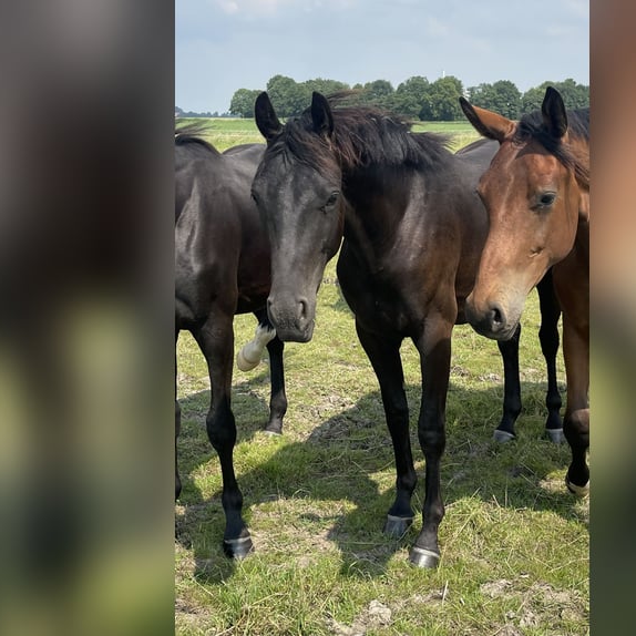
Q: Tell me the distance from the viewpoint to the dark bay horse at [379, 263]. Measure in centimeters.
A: Roughly 419.7 cm from the viewpoint.
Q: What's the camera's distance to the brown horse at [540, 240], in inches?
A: 141.5 in or so.
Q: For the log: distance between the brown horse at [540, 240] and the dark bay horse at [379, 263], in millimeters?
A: 837 mm
